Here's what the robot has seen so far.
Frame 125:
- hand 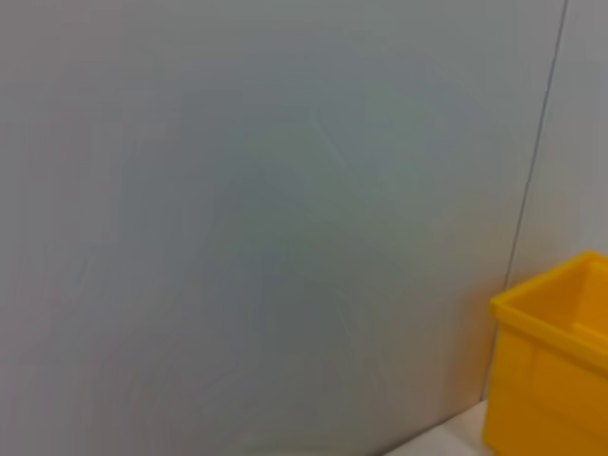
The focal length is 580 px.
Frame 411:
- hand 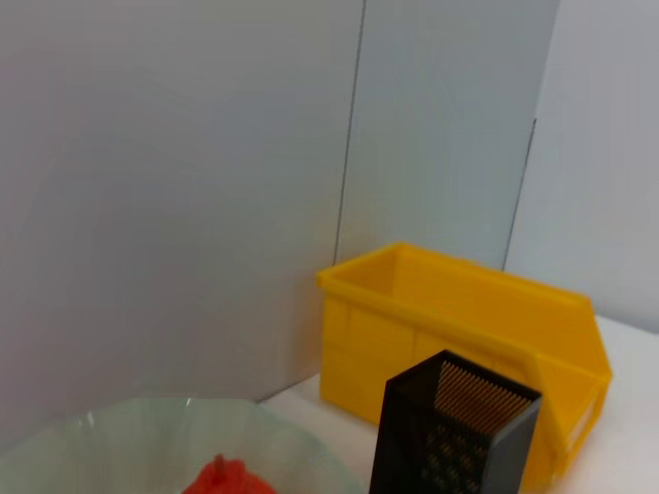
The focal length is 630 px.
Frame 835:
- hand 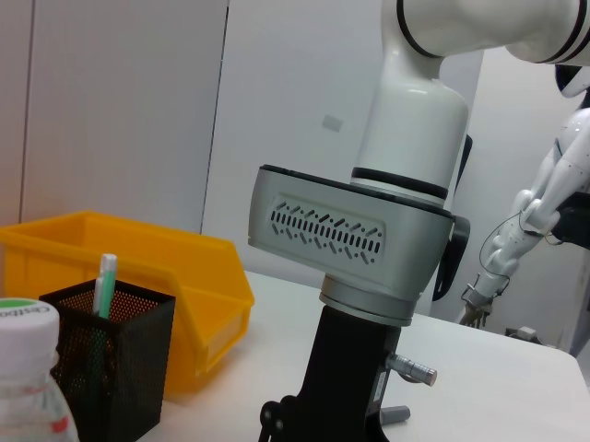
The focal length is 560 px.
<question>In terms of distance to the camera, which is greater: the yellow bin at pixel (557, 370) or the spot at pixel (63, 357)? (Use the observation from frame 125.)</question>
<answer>the yellow bin at pixel (557, 370)</answer>
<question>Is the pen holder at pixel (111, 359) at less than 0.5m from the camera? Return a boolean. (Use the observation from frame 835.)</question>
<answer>true</answer>
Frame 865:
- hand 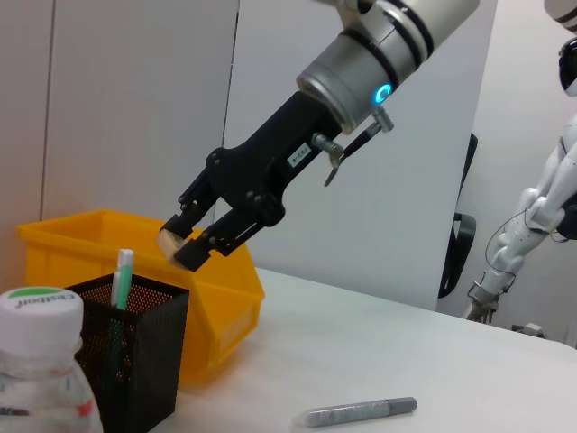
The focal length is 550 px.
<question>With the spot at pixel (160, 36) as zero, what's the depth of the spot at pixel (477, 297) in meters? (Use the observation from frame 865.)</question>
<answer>1.240m</answer>
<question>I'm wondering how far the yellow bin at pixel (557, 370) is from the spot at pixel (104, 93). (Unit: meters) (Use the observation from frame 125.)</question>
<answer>0.294m</answer>
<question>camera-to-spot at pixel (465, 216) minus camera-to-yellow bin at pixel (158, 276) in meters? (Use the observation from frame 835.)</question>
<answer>1.872m</answer>
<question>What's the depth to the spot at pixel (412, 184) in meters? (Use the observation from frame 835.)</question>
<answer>0.311m</answer>
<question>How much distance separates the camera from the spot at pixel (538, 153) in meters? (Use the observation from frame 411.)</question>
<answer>0.830m</answer>
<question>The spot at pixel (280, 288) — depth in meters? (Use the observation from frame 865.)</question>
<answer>0.844m</answer>
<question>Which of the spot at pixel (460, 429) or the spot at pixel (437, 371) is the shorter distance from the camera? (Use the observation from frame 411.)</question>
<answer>the spot at pixel (460, 429)</answer>
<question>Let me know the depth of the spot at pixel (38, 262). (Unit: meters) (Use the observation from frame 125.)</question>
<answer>0.211m</answer>
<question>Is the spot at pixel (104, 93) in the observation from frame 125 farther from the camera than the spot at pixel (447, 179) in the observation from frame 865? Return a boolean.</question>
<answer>false</answer>
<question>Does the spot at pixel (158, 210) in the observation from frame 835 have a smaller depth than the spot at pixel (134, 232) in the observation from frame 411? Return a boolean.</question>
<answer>false</answer>
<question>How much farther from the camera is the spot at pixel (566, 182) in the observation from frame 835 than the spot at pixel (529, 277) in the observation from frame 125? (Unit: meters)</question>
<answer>1.322m</answer>
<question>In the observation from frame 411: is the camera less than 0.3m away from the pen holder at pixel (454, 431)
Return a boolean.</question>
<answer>false</answer>
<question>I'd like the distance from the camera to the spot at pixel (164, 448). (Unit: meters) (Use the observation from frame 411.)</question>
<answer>0.420m</answer>
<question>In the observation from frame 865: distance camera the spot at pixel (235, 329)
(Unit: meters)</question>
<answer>0.547m</answer>
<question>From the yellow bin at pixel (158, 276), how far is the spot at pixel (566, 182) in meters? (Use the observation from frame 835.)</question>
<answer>1.615m</answer>
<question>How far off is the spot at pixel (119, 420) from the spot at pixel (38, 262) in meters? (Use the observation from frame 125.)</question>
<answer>0.087m</answer>
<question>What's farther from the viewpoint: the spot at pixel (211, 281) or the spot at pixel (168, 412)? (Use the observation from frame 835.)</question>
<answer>the spot at pixel (211, 281)</answer>
